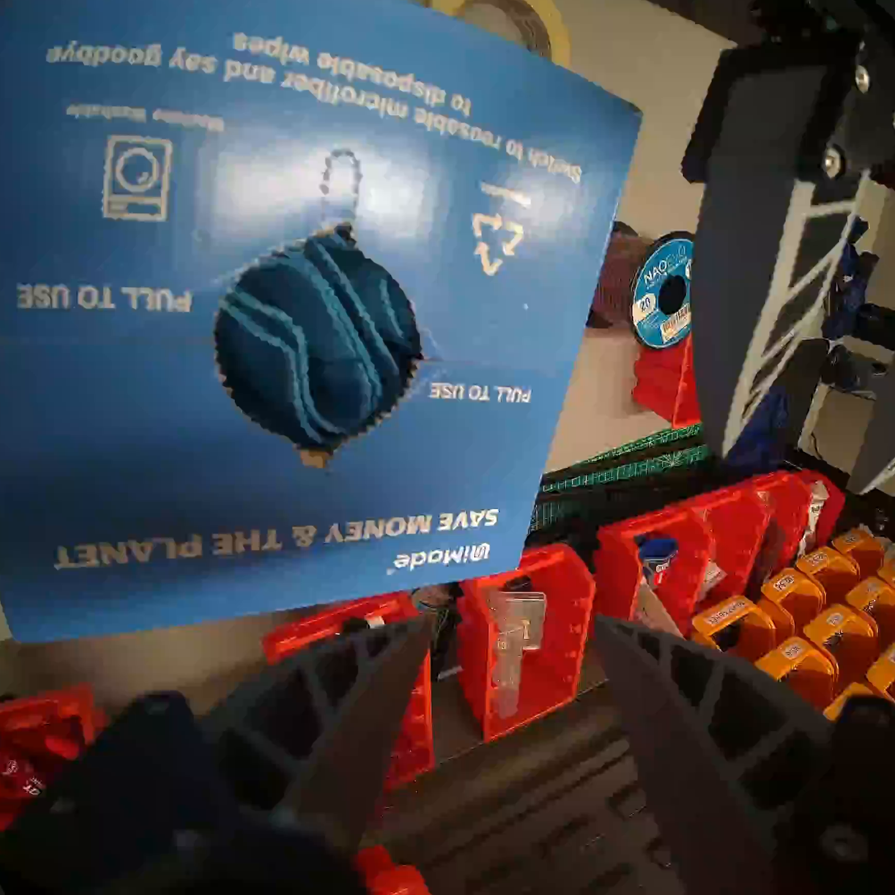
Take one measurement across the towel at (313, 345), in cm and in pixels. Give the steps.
Actual size: about 5.5 cm
Opposite edges: (231, 397), (402, 290)
Apparent size = sqrt((402 - 231)^2 + (397 - 290)^2) = 202 px
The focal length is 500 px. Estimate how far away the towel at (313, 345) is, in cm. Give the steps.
Distance = focal length * actual size / apparent size = 500 * 5.5 / 202 = 13.6 cm
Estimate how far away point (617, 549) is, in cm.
47.3
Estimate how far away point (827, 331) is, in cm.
70.8
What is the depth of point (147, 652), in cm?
38.8
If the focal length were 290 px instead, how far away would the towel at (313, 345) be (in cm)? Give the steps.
Distance = focal length * actual size / apparent size = 290 * 5.5 / 202 = 7.9 cm
